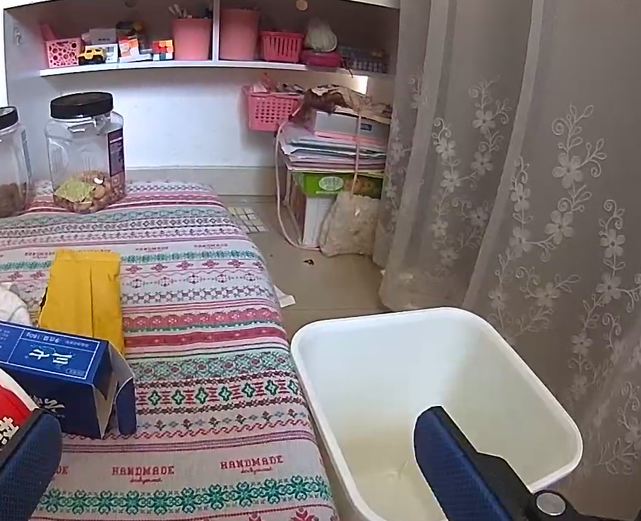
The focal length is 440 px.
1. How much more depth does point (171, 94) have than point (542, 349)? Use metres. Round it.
0.68 metres.
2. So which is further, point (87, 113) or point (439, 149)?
Point (439, 149).
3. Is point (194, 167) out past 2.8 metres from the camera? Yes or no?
No.
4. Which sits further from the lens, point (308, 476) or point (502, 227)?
Point (502, 227).
